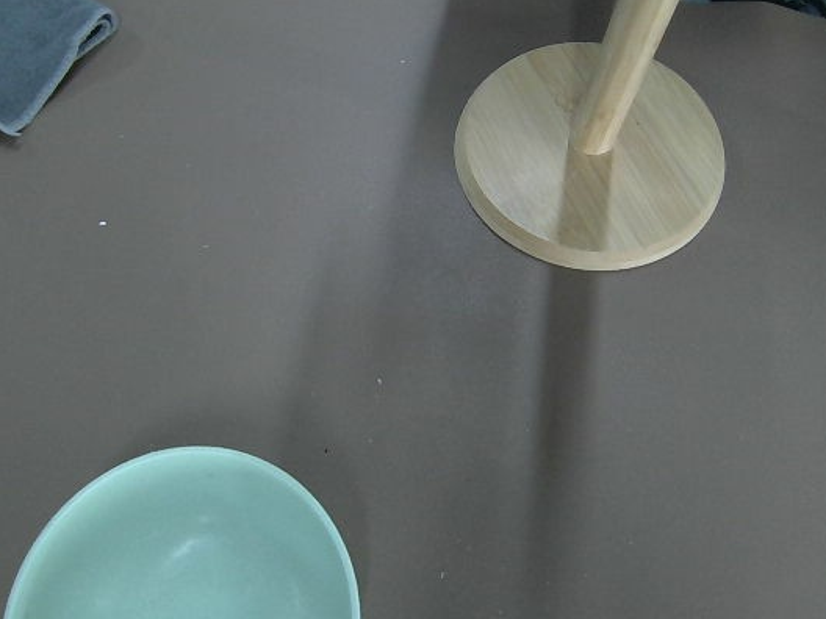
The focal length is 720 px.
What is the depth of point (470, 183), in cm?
40.4
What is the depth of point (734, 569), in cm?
32.6
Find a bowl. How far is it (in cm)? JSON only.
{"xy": [191, 572], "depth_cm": 32.5}
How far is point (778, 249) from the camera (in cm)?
39.0
